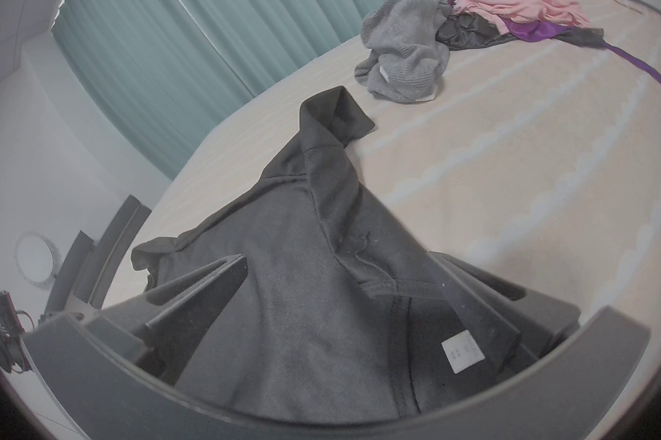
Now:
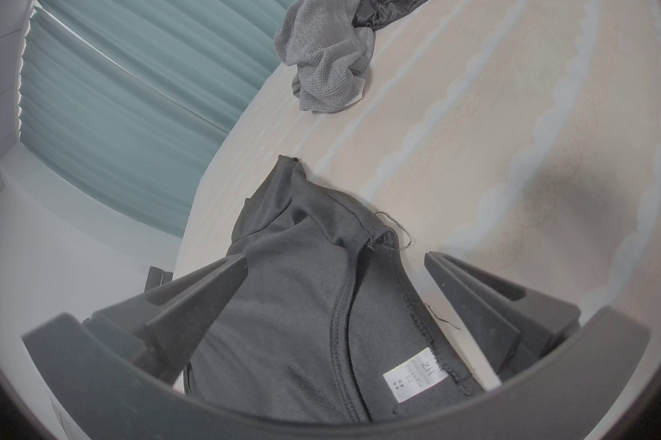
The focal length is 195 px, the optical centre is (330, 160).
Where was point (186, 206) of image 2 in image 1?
[185, 151]
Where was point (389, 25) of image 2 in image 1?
[465, 51]
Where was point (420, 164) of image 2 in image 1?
[488, 162]
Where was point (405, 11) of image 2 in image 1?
[482, 44]
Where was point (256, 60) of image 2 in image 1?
[306, 37]
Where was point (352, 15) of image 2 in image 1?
[436, 29]
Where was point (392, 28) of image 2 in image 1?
[468, 54]
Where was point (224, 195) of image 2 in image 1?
[243, 146]
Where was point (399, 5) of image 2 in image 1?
[479, 37]
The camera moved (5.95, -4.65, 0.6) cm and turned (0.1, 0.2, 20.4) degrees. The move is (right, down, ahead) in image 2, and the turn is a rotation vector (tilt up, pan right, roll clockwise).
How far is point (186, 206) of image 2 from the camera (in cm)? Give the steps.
In image 1: (185, 151)
Lens distortion: too large to triangulate
Depth by eye ~ 174.4 cm
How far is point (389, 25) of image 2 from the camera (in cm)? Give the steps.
In image 1: (465, 51)
Lens distortion: too large to triangulate
Depth by eye ~ 27.3 cm
